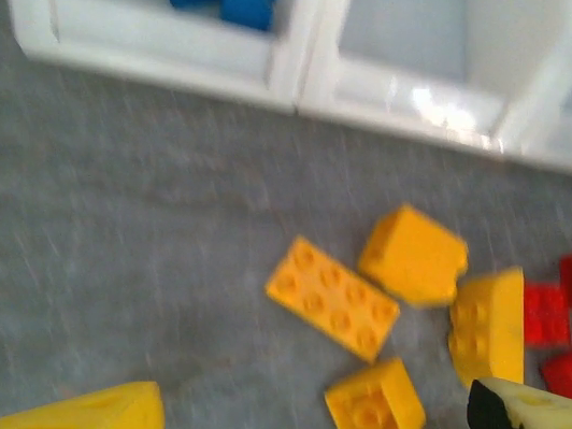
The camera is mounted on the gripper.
If you index the photo as a matrix with rows counted from the top, does the yellow brick @ 310,284 sit in a later row than the blue brick @ 245,4?
Options: no | yes
yes
Ranked by vertical place in the image, with rank 1 nearest the top edge, which of the yellow brick @ 310,284 or the blue brick @ 245,4 has the lower-numbered rank?
Options: the blue brick | the yellow brick
the blue brick
